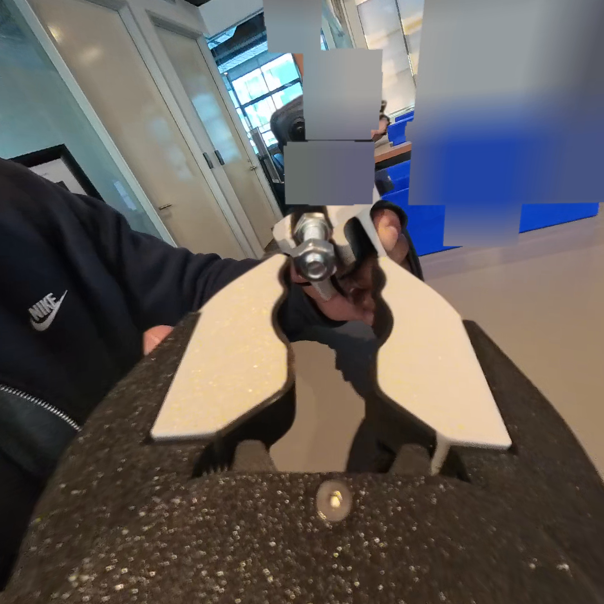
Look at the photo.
> Checking: how far is the spot at (10, 140) from my camera right now?
1956 millimetres
> From this vantage point, how far off is the spot at (363, 330)?
347 millimetres
> How far is the spot at (79, 70) to the spot at (77, 400)?
2758 millimetres
> The spot at (79, 70) is how far from the camera?
2132 millimetres
> Do you think the spot at (84, 140) or the spot at (97, 378) is closer to the camera?
The spot at (97, 378)
> Estimate the true distance between the spot at (84, 140) and the spot at (97, 378).
2510 millimetres
> At what distance from the camera does the spot at (458, 476) appear?
61 millimetres
> So how far away from us is the spot at (77, 400) in this picture?
310 millimetres
